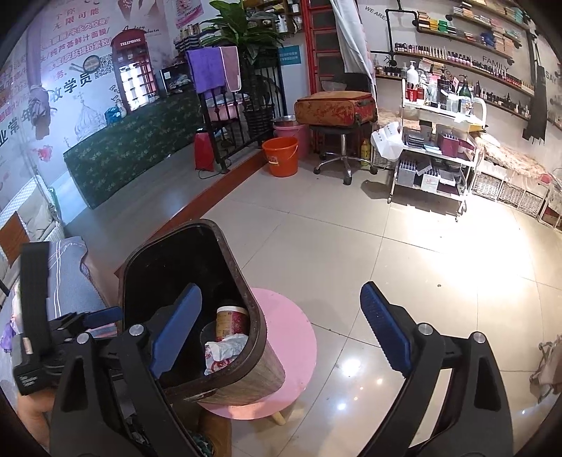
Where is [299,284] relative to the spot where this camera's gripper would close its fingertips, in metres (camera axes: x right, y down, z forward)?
(0.071, 0.216, 0.816)

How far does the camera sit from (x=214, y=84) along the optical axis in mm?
1214

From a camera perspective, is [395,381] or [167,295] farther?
[395,381]

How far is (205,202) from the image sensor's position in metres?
1.471

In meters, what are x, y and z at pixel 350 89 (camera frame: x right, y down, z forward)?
(0.497, -1.029, 1.321)

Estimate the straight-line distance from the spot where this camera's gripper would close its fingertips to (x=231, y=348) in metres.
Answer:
0.335

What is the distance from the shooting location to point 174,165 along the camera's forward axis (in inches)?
78.86

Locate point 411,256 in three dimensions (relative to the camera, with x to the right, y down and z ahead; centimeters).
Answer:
(64.5, 14.3, 94.4)

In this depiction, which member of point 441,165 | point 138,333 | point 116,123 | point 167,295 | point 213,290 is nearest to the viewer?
point 138,333

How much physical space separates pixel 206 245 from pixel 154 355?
354 mm

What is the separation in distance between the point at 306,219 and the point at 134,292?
41.61 inches

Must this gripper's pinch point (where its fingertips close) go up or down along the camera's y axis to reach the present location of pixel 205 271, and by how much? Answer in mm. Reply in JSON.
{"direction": "down", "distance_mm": 59}

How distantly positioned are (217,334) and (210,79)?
4.891 feet

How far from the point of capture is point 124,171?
74.16 inches

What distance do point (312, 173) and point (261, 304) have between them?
1.330 meters

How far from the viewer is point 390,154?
3.541ft

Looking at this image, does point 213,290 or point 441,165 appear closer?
point 213,290

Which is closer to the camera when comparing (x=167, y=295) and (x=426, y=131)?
(x=167, y=295)

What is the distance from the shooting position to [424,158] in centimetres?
108.0

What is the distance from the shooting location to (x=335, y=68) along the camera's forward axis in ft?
4.543

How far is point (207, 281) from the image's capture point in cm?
45.8

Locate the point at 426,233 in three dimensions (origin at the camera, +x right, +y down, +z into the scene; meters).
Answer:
(0.813, 0.034, 1.032)

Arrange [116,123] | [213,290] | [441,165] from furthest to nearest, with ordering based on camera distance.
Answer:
[116,123]
[441,165]
[213,290]

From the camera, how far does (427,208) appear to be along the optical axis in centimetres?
118.4

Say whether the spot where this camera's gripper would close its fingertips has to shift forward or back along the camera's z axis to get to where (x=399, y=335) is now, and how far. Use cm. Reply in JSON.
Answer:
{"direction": "back", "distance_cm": 5.8}

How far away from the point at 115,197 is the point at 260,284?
74.65 inches

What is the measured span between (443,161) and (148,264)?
5.062ft
